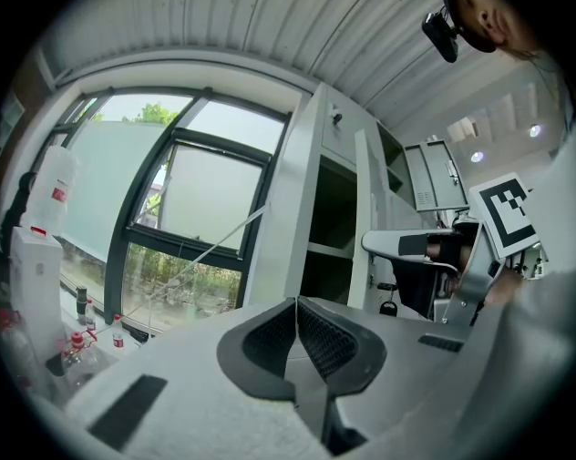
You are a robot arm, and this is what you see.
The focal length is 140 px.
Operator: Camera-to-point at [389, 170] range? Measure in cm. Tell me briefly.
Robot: 53.5 cm from the camera.
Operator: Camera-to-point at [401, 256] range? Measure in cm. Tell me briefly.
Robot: 10.9 cm from the camera.
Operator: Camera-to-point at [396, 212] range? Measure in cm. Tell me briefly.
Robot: 38.6 cm from the camera.
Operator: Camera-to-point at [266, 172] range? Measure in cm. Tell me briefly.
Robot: 102.4 cm from the camera.
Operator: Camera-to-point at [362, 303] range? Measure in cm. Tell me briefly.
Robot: 13.9 cm from the camera.
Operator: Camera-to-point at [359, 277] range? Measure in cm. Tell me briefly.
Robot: 15.2 cm from the camera.
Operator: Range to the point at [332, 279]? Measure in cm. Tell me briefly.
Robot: It's roughly 53.2 cm from the lens.
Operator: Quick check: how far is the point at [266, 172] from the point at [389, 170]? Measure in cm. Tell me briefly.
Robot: Straight line: 83.0 cm.
